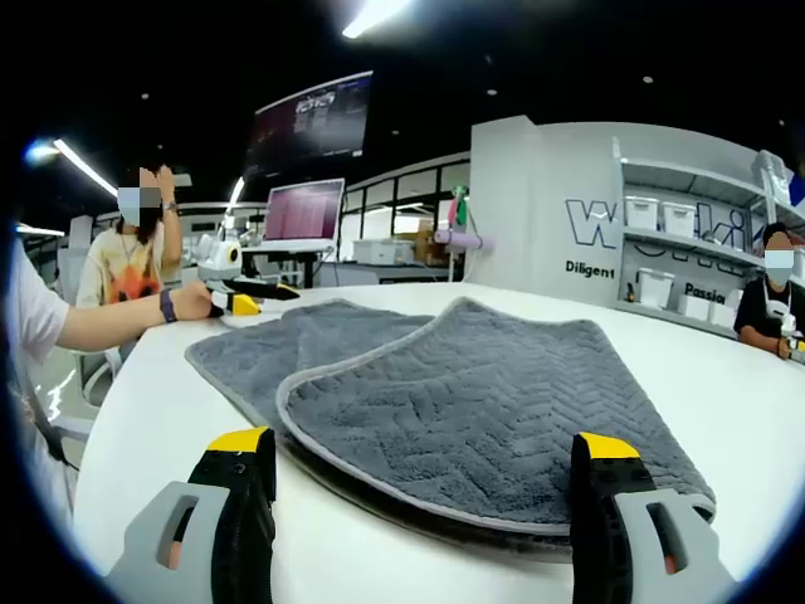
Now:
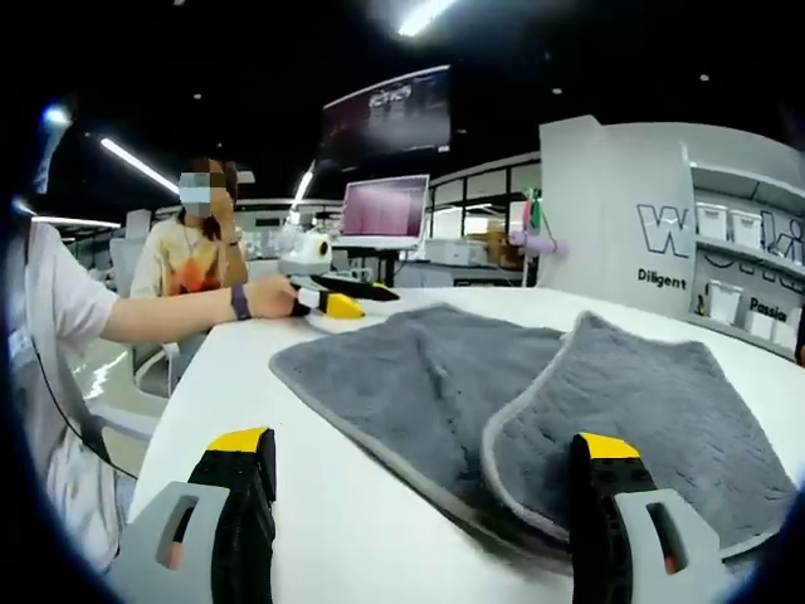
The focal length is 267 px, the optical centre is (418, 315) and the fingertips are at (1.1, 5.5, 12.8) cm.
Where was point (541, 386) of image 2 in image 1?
[375, 358]
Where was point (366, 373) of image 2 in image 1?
[250, 355]
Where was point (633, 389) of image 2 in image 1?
[483, 362]
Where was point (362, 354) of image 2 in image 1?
[252, 342]
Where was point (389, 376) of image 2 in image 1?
[265, 357]
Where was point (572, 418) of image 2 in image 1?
[396, 382]
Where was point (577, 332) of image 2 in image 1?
[448, 316]
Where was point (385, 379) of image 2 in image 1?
[261, 359]
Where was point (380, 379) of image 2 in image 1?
[258, 359]
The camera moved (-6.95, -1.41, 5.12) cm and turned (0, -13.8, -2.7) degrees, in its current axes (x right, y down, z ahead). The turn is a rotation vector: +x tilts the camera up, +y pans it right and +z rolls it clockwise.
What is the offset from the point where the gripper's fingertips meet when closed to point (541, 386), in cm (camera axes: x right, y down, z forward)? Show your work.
Same point in image 1: (375, 358)
Lens distortion: too large to triangulate
Depth ≈ 17.7 cm
Right of the camera ≈ 9.1 cm
Down from the camera ≈ 5.2 cm
Offset = (right, down, depth) − fingertips = (9.1, 5.2, 17.7) − (1.1, 5.5, 12.8) = (8.0, -0.3, 4.9) cm
If I closed now, would that point be between the fingertips? no
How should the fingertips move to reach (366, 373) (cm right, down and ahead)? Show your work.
Same point in image 1: (250, 355)
Lens distortion: too large to triangulate
Depth ≈ 21.7 cm
Right of the camera = (x − centre x) × depth / focal length = (366 − 418) × 21.7 / 267 = -4.2 cm
Down from the camera = (y − centre y) × depth / focal length = (373 − 315) × 21.7 / 267 = 4.7 cm
Offset = (right, down, depth) − fingertips = (-4.2, 4.7, 21.7) − (1.1, 5.5, 12.8) = (-5.3, -0.8, 8.9) cm
If I closed now, would that point be between the fingertips? no
